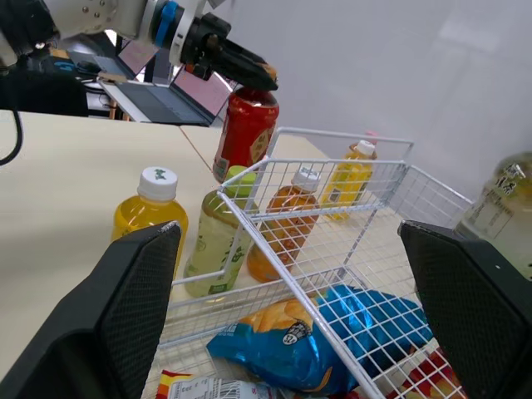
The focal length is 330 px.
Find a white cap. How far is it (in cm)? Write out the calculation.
Position in the image: (158, 186)
Opposite edges: (140, 181), (176, 186)
Size in the image = sqrt((176 - 140)^2 + (186 - 181)^2) = 36 px
Actual size ≈ 2.8 cm
Depth = focal length * actual size / size in the image = 330 * 2.8 / 36 = 25.7 cm
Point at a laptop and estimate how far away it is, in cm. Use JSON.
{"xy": [178, 99], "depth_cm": 120.6}
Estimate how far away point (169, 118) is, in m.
1.037
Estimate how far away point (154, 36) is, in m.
0.321
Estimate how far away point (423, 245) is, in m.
0.090
